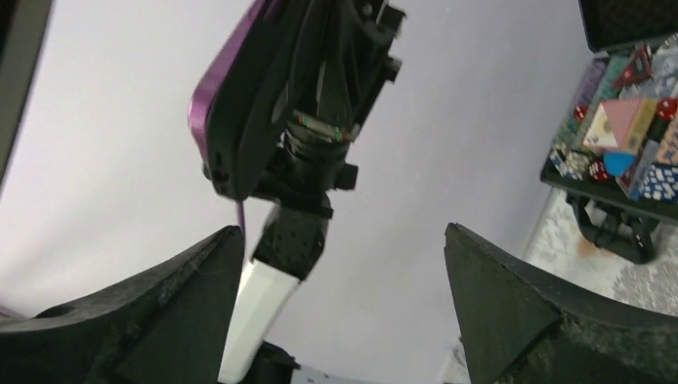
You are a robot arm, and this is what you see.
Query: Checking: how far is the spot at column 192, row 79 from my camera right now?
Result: ~75.1 centimeters
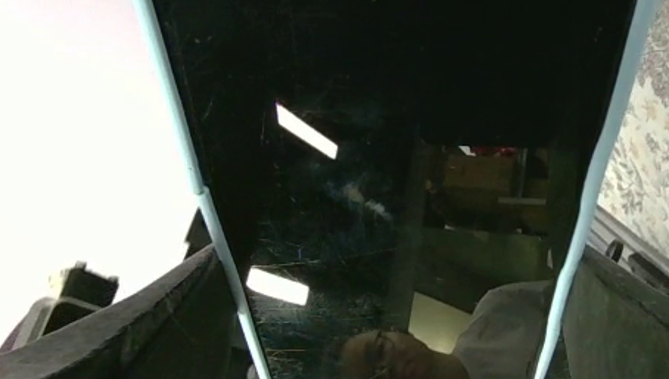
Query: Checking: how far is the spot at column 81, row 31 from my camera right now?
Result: ~74.6 centimeters
